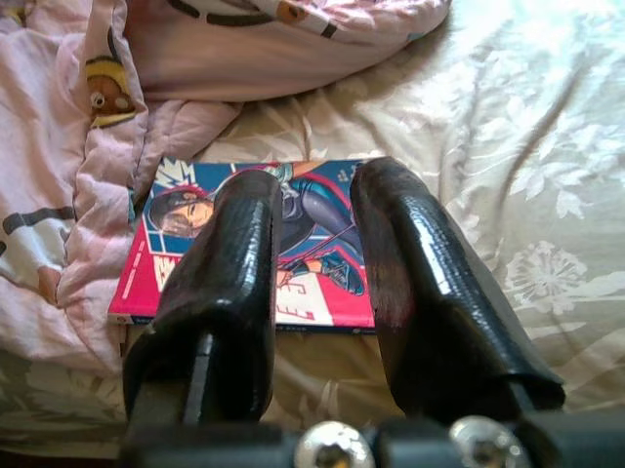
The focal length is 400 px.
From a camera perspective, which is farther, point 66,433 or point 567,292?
point 66,433

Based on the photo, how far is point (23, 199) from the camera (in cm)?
28.6

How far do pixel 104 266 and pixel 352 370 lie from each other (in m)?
0.193

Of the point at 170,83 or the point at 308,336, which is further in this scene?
the point at 170,83

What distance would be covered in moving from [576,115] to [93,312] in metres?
0.478

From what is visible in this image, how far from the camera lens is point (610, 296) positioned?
0.285 meters

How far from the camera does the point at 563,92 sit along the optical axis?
0.421 m

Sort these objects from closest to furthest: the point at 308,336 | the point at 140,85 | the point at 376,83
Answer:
the point at 308,336, the point at 140,85, the point at 376,83

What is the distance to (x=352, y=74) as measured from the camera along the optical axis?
1.468 feet

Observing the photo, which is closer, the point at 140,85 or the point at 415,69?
the point at 140,85

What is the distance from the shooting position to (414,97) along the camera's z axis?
422 mm

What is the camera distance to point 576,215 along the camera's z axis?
325mm

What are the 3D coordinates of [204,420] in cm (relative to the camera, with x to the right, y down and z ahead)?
(-1.7, 3.1, 6.3)

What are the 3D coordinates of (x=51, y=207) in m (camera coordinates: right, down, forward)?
(-0.193, -0.017, 0.292)

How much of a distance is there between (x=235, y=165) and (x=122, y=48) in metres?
0.132

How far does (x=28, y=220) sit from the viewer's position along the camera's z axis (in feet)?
0.922

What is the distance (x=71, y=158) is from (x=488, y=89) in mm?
416

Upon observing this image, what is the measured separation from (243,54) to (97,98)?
0.453ft

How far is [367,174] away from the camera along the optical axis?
0.312ft

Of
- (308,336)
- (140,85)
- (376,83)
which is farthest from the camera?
(376,83)

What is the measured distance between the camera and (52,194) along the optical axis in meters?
0.296

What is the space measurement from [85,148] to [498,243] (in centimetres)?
34.5

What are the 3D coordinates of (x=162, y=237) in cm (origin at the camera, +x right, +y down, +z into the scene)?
(-11.5, 0.6, 30.7)
